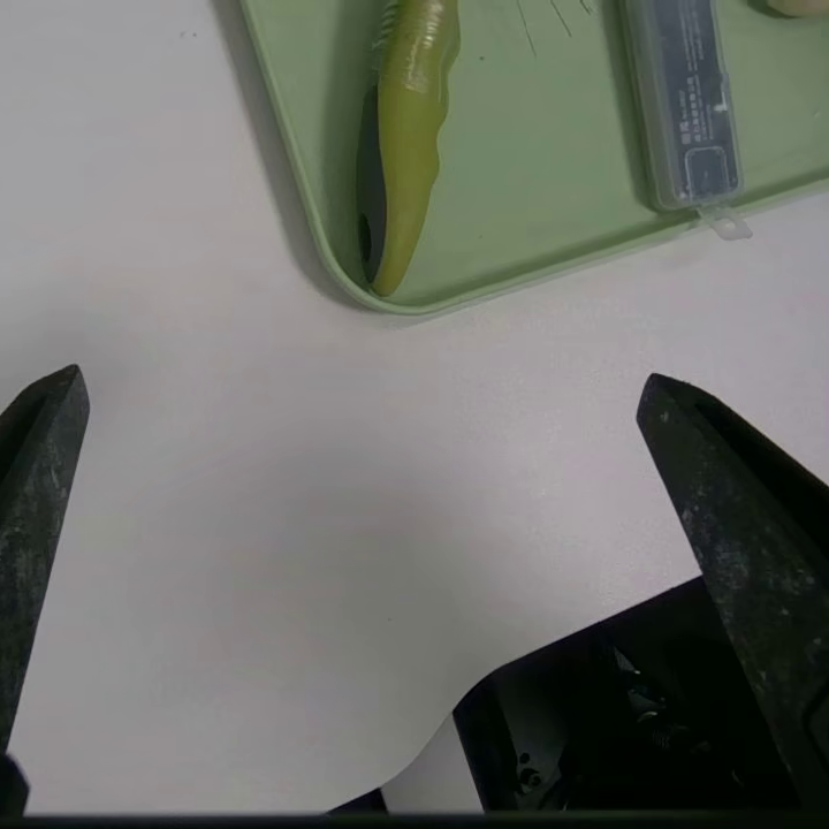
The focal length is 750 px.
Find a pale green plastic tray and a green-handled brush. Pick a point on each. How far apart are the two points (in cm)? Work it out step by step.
Pale green plastic tray: pixel (538, 211), depth ≈ 29.0 cm
Green-handled brush: pixel (404, 113), depth ≈ 24.8 cm
Difference in the image plane ≈ 6.2 cm
Depth difference = 29.0 − 24.8 = 4.2 cm
Distance = √(difference in the image plane² + depth difference²) = √(6.2² + 4.2²) = 7.5 cm
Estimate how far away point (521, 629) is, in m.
0.296
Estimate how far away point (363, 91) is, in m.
0.272
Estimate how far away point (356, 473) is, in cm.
27.9
